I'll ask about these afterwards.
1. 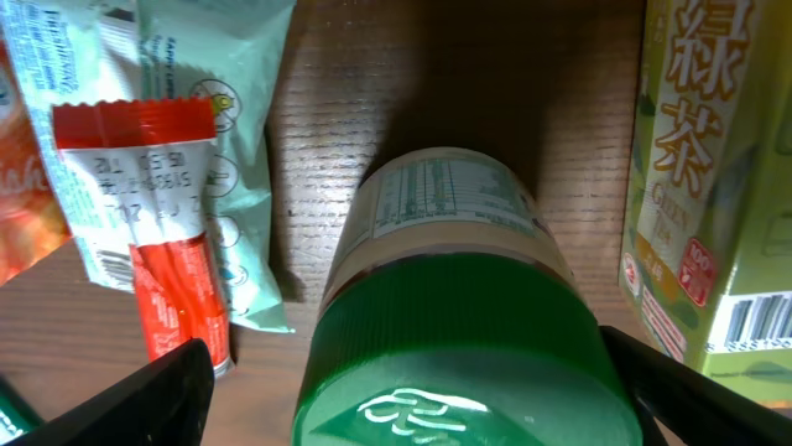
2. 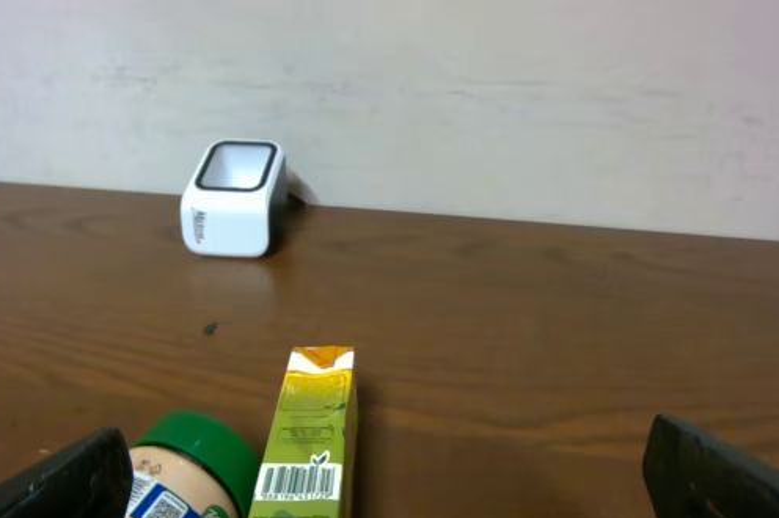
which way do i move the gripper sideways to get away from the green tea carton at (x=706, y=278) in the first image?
left
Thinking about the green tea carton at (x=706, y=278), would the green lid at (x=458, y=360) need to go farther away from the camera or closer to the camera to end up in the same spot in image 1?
farther
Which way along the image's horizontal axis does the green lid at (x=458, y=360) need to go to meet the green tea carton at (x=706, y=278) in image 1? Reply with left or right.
right
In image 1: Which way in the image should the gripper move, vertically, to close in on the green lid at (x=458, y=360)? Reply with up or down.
up
